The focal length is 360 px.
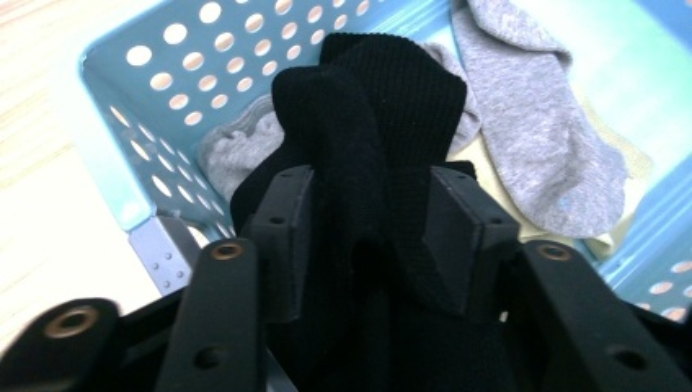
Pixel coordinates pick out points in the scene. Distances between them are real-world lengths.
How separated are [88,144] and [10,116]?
146mm

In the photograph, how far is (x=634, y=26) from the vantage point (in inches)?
8.38

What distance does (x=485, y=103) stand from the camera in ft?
0.616

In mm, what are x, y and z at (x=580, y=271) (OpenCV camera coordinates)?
(45, 15, 68)

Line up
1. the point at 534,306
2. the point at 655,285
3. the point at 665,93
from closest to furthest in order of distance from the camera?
1. the point at 534,306
2. the point at 655,285
3. the point at 665,93

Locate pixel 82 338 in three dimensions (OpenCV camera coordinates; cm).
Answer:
(-4.0, 2.2, 5.4)

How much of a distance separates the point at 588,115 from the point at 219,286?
205 mm

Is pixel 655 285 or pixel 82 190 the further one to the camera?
pixel 82 190

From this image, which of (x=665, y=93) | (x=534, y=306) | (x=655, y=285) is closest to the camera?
(x=534, y=306)

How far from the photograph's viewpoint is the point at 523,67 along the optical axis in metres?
0.189

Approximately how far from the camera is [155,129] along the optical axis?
151 millimetres

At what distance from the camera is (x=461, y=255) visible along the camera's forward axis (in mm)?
85

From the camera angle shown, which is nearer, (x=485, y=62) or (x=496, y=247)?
(x=496, y=247)

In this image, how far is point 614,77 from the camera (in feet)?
0.673

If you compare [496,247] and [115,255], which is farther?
[115,255]

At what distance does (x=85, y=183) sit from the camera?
0.188 m

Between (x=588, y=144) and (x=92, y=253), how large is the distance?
9.83 inches

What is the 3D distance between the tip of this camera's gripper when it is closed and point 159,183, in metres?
0.071

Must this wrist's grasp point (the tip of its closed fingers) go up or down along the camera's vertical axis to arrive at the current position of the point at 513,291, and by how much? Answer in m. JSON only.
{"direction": "down", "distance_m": 0.018}

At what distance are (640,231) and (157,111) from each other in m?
0.244

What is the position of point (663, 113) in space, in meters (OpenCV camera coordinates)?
(0.181, -0.047, 0.200)

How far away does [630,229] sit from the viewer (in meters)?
0.184

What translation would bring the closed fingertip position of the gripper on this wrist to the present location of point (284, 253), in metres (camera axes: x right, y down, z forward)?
(-0.023, 0.011, -0.035)

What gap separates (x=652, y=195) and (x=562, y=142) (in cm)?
6.6

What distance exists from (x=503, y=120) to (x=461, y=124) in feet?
0.072

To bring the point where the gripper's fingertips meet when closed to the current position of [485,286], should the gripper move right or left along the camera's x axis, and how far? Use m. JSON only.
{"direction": "right", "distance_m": 0.022}

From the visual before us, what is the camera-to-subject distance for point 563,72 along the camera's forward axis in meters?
0.186
